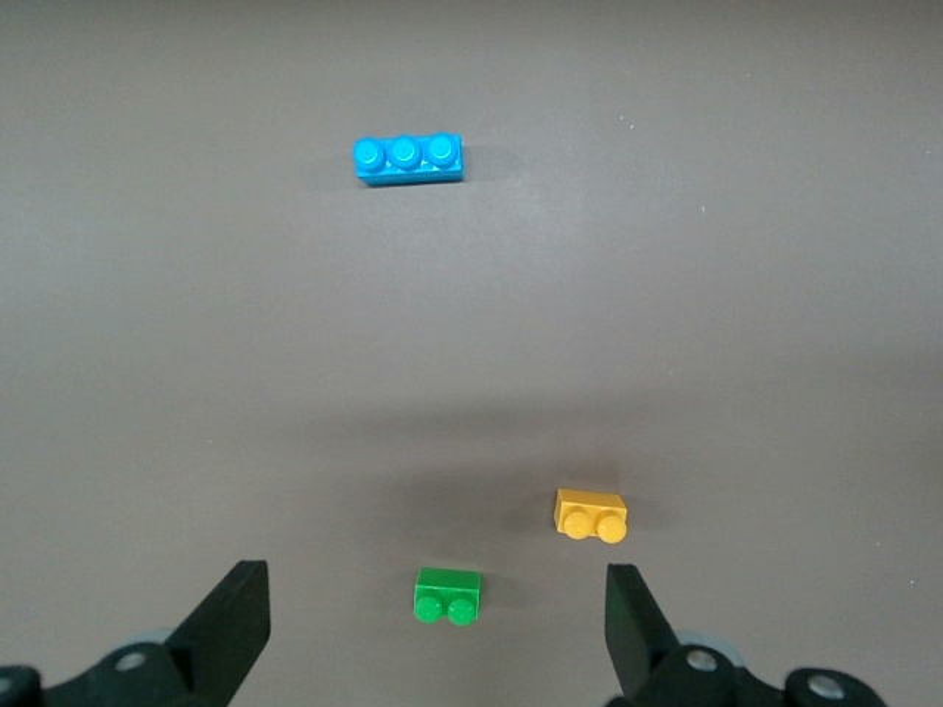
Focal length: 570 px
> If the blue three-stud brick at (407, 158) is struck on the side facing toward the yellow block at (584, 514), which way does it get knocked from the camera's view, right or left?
Left.
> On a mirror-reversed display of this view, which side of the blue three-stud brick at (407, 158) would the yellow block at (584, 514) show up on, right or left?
Left.
